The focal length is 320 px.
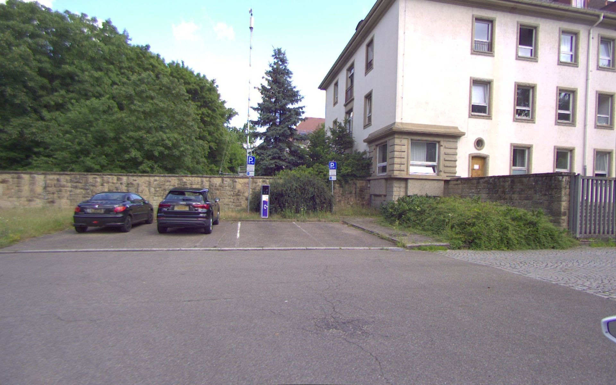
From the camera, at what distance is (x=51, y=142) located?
2918 cm

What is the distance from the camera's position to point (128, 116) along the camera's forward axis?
26356 millimetres

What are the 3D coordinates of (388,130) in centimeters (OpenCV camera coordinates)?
(433, -346, 1762)

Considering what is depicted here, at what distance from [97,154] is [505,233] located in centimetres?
2923

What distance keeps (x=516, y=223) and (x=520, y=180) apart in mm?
2809

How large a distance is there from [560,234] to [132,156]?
30.3 metres

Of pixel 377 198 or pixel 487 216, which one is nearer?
pixel 487 216

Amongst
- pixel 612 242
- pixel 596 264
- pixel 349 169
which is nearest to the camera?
pixel 596 264

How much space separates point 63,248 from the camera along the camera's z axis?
8062 millimetres

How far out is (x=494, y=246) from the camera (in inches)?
401

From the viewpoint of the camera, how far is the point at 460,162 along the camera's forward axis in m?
18.2

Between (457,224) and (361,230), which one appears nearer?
(457,224)

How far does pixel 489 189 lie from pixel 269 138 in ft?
44.8

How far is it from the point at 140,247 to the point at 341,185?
1352cm

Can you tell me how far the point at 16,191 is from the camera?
54.4ft

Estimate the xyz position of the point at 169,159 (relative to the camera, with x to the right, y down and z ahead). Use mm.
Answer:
(-12397, -2961, 27828)

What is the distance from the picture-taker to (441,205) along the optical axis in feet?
40.7

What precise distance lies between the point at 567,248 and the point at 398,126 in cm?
950

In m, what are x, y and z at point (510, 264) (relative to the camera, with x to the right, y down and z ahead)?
(4.38, 1.47, 6.91)

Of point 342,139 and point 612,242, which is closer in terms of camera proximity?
point 612,242

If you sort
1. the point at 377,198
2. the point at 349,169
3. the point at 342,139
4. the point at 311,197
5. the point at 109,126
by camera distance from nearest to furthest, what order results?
the point at 311,197 < the point at 377,198 < the point at 349,169 < the point at 342,139 < the point at 109,126

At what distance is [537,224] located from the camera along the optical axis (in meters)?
10.7

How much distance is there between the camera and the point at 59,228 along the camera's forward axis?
36.9 ft
